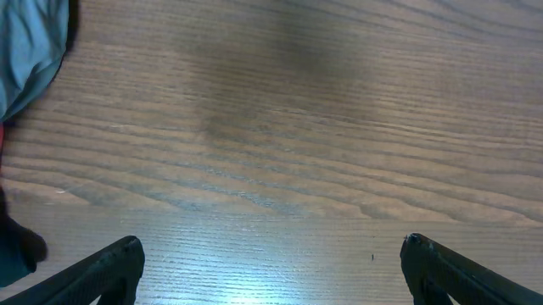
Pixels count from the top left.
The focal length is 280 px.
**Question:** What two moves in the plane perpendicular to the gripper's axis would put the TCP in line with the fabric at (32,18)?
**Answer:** Move the gripper 7.0 in left and 2.9 in up.

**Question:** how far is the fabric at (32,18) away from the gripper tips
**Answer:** I'd put it at 9.7 in.

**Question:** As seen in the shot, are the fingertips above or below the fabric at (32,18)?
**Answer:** In the shot, the fingertips are below the fabric at (32,18).

